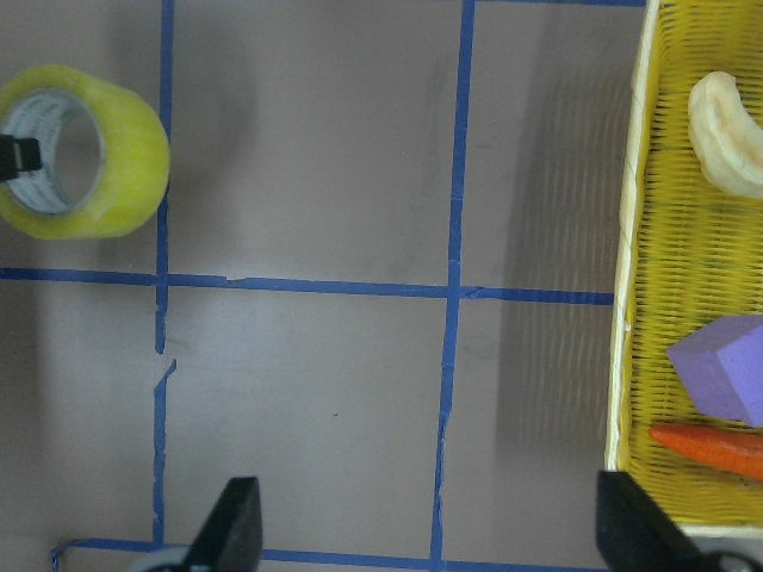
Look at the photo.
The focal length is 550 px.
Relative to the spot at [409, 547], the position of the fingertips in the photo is higher.
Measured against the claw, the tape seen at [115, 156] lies left.
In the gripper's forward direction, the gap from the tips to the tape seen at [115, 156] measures 0.210 m.
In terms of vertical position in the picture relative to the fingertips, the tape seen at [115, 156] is further up.
